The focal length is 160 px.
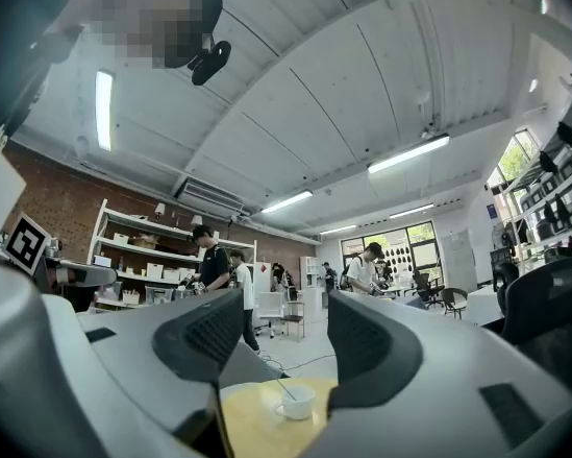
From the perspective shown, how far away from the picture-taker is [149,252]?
2120mm

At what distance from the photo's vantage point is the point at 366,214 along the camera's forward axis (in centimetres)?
407.6

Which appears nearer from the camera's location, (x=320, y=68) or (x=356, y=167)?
(x=320, y=68)

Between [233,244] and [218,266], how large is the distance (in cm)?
176.3

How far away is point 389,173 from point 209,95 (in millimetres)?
3193

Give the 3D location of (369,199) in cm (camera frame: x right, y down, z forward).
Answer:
(212.3, -71.1, 368.9)

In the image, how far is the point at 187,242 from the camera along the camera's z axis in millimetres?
3052

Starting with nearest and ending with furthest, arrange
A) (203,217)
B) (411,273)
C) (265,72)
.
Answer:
(265,72) < (203,217) < (411,273)

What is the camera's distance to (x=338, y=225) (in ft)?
17.11

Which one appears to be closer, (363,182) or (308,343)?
(308,343)

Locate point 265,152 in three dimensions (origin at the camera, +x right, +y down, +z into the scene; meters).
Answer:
(-0.320, -1.156, 2.220)

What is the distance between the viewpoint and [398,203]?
3525mm

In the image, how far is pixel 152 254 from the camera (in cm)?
221.2

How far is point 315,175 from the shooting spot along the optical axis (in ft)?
9.16

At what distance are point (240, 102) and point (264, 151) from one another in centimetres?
96.2

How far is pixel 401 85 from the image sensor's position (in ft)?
3.47

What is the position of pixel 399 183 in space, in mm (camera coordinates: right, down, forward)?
(2492, -953, 2921)

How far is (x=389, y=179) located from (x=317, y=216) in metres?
2.33

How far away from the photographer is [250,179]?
292.3 cm

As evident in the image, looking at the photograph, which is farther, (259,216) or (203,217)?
(259,216)

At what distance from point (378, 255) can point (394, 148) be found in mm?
1664

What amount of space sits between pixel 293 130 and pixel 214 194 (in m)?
2.03

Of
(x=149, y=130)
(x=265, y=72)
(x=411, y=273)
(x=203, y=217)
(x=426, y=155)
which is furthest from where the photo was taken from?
(x=411, y=273)
